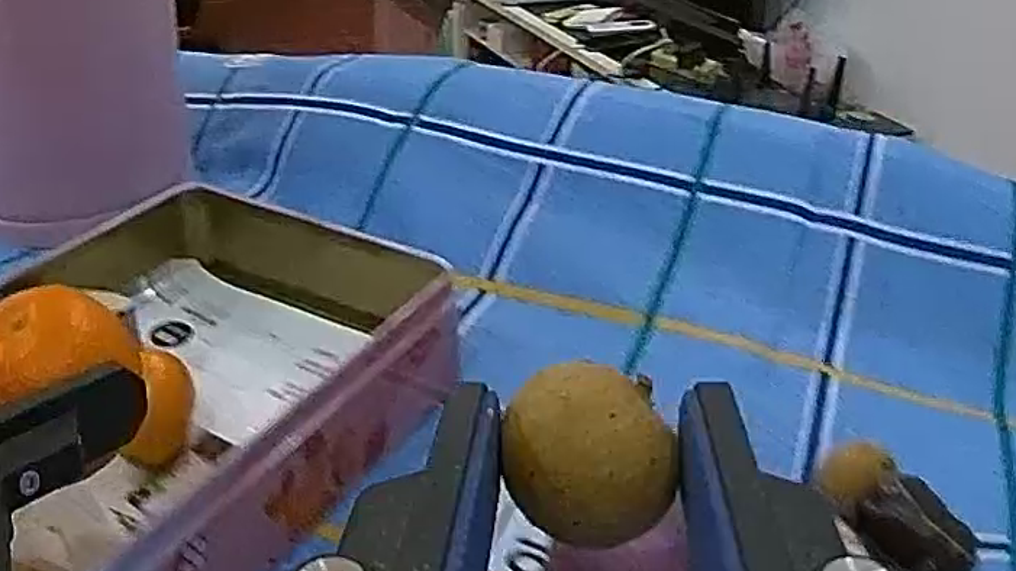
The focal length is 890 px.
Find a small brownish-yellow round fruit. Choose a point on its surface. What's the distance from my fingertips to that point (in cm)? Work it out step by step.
Where the fingertips would meet: pixel (590, 425), depth ≈ 12.9 cm
Small brownish-yellow round fruit: pixel (583, 447), depth ≈ 11.1 cm
Ahead = object depth − fingertip depth = 11.1 − 12.9 = -1.8 cm
Right of the fingertips ≈ -0.1 cm
Down from the fingertips ≈ -0.2 cm
Total distance = √(ahead² + right² + down²) = √((-1.8)² + (-0.1)² + (-0.2)²) = 1.8 cm
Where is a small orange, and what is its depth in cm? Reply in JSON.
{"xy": [173, 413], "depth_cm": 26.6}
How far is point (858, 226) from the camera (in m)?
0.39
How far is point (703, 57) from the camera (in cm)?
181.4
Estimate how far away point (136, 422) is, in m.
0.16
